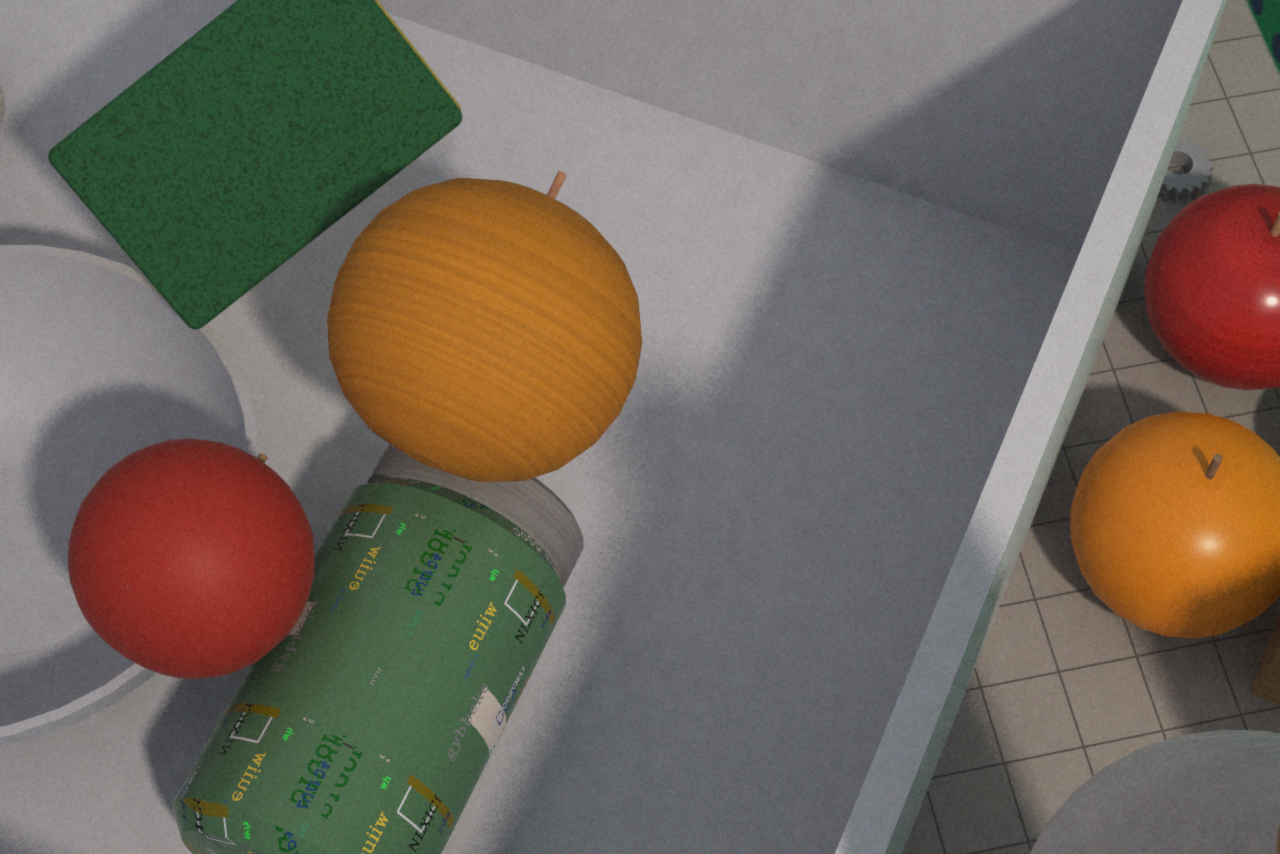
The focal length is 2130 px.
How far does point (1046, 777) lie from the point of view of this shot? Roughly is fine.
61 cm
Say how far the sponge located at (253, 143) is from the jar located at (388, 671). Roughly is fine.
15 cm
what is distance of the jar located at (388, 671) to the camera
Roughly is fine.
55 cm
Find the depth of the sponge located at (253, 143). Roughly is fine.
59 cm
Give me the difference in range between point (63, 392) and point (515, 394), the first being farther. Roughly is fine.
14 cm
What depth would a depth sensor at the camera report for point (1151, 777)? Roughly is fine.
35 cm
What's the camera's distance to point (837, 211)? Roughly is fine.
71 cm
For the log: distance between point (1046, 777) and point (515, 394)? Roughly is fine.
21 cm
